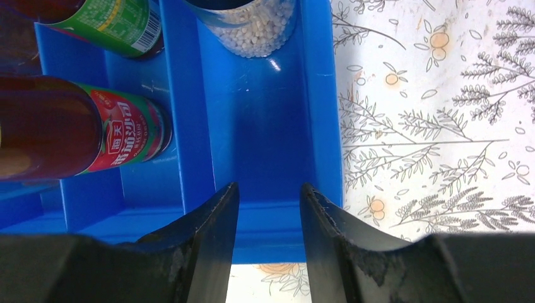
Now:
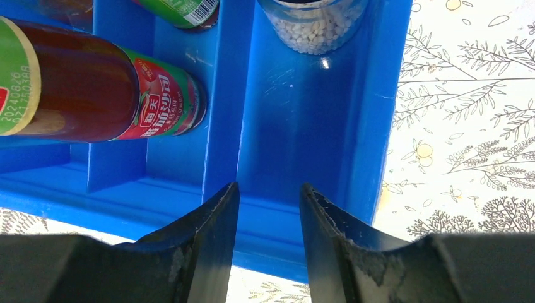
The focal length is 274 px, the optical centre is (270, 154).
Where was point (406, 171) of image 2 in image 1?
hidden
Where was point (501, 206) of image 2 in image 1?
hidden
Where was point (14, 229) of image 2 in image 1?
out of view
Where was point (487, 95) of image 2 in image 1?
[426, 156]
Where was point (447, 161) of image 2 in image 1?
[397, 214]
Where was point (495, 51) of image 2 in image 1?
[429, 119]
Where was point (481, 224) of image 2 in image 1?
hidden
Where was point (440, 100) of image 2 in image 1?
[387, 161]
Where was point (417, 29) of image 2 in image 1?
[364, 100]
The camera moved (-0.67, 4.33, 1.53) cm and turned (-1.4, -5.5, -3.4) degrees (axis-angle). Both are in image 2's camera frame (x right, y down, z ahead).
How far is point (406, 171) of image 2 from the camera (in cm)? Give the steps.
Same point in image 1: hidden, so can't triangulate
Estimated depth ≈ 19.4 cm
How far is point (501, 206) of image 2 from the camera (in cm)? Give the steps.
Same point in image 1: hidden, so can't triangulate
Estimated depth ≈ 18.3 cm
